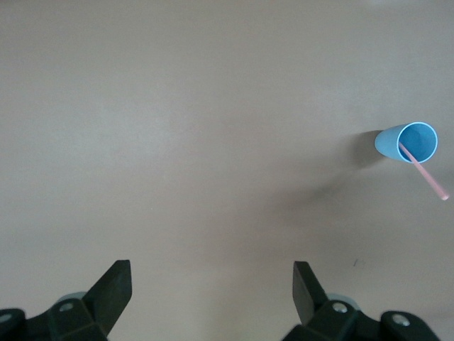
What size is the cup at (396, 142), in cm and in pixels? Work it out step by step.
Real size ≈ 12.0 cm
Opposite edges: (374, 142), (438, 142)
Size in the image = 438 − 374 = 64 px
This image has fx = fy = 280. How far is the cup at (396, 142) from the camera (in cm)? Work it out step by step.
Distance = focal length × real size / size in the image = 280 × 12.0 / 64 = 52.5 cm
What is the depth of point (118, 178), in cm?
62.1
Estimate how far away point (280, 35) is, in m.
0.588
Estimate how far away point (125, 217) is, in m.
0.631
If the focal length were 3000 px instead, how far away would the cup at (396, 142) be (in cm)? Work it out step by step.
Distance = focal length × real size / size in the image = 3000 × 12.0 / 64 = 562.5 cm
